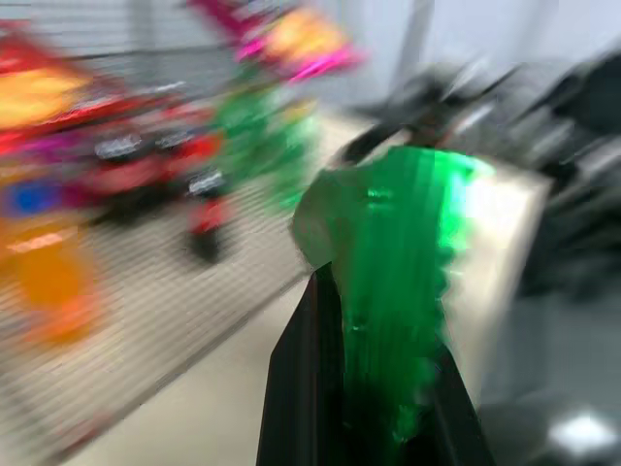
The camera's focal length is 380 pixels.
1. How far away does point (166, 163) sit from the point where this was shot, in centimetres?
About 46.7 cm from the camera.
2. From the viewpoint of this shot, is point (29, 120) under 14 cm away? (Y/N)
N.
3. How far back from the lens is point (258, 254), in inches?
About 18.8 in.
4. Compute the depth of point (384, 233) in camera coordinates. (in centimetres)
Point (384, 233) sits about 6.2 cm away.
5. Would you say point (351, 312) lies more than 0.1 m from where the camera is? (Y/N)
N.
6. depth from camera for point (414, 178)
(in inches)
The depth is 2.4 in.
